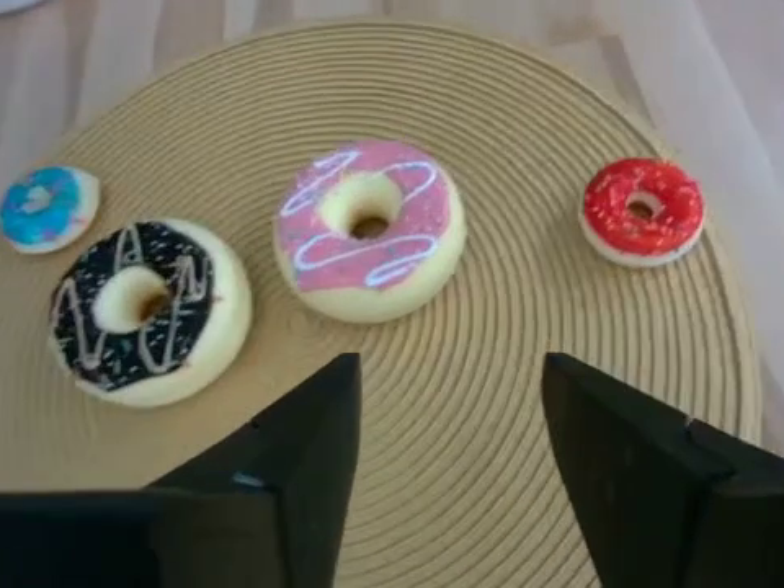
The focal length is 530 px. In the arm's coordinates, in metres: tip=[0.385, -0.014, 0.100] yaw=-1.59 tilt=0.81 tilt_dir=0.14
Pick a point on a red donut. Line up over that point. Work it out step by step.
Red donut: at (641, 206)
Going straight down, the gripper lands at: (486, 453)
Offset right in the picture ~ 0.072 m
Offset up in the picture ~ 0.099 m
Picture right, in the arm's axes = (cos(yaw), sin(yaw)) = (cos(-1.59), sin(-1.59)) = (-0.019, -1.000)
Picture up, in the arm's axes = (-sin(yaw), cos(yaw)) = (1.000, -0.019)
Move = offset right * picture right + offset up * picture up = 0.072 * (-0.019, -1.000) + 0.099 * (1.000, -0.019) = (0.098, -0.074) m
Goal = tip + move = (0.385, -0.014) + (0.098, -0.074) = (0.483, -0.088) m
Length of the move = sqrt(0.098**2 + (-0.074)**2) = 0.123 m
Already lined up (within 0.02 m)? 0.123 >= 0.02, so no
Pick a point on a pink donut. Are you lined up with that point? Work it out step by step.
Pink donut: at (366, 280)
Going straight down, the gripper lands at: (486, 453)
Offset right in the picture ~ -0.041 m
Offset up in the picture ~ 0.062 m
Picture right, in the arm's axes = (cos(yaw), sin(yaw)) = (cos(-1.59), sin(-1.59)) = (-0.019, -1.000)
Picture up, in the arm's axes = (-sin(yaw), cos(yaw)) = (1.000, -0.019)
Move = offset right * picture right + offset up * picture up = -0.041 * (-0.019, -1.000) + 0.062 * (1.000, -0.019) = (0.063, 0.040) m
Goal = tip + move = (0.385, -0.014) + (0.063, 0.040) = (0.448, 0.026) m
Length of the move = sqrt(0.063**2 + 0.040**2) = 0.075 m
Lined up (within 0.02 m)? 0.075 >= 0.02, so no
